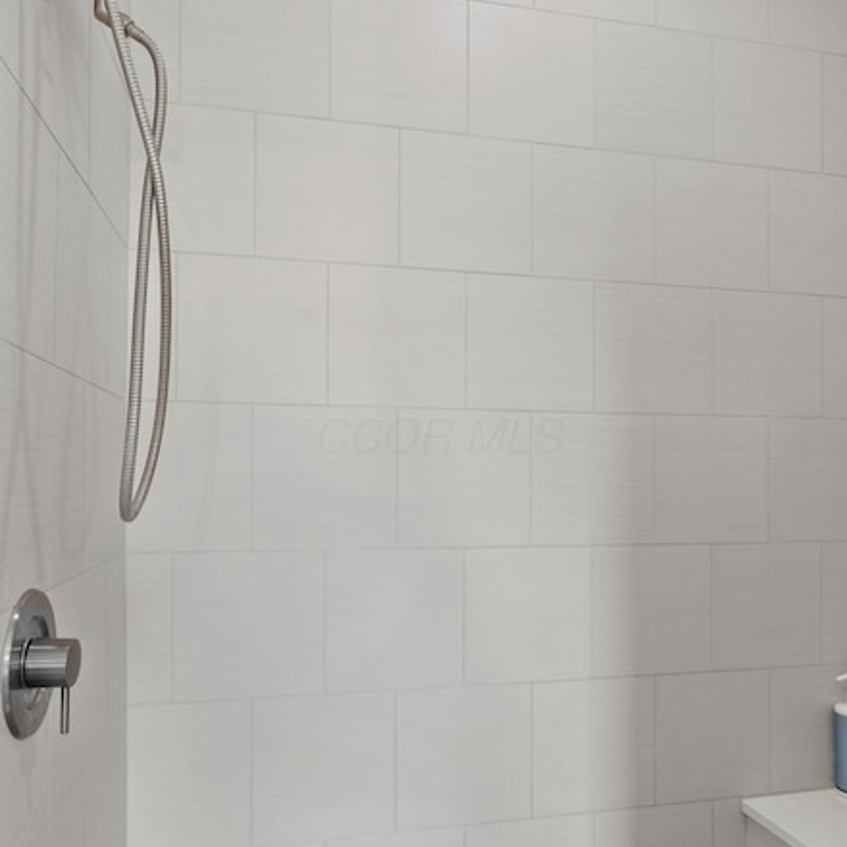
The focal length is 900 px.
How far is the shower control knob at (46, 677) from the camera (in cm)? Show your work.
Edges: (70, 638), (60, 734)
Actual size ~ 8.6 cm
Size in the image = sqrt((70 - 60)**2 + (734 - 638)**2) = 97 px
Distance = focal length * actual size / size in the image = 900 * 8.6 / 97 = 79.8 cm
